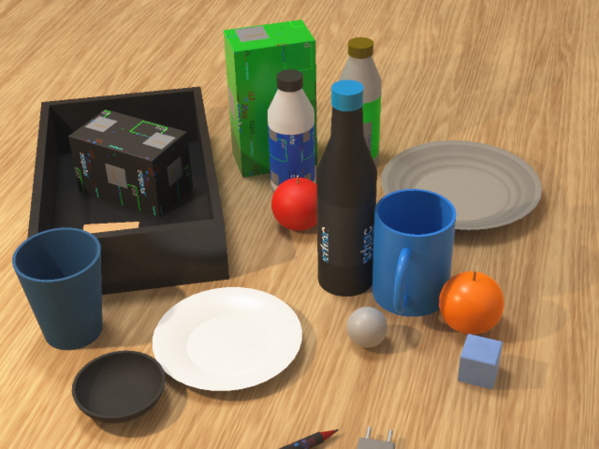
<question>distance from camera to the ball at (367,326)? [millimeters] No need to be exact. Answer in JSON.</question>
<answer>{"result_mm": 911}</answer>
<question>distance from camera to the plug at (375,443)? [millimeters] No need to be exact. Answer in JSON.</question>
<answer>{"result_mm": 817}</answer>
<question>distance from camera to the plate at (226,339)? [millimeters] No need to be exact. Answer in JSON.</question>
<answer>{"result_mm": 945}</answer>
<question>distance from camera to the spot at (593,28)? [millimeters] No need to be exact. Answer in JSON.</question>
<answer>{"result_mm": 1499}</answer>
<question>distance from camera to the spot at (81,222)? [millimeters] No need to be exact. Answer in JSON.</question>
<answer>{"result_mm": 1110}</answer>
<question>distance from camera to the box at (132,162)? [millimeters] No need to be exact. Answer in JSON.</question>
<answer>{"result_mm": 1083}</answer>
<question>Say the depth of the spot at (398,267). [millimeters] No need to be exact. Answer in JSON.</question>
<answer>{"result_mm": 904}</answer>
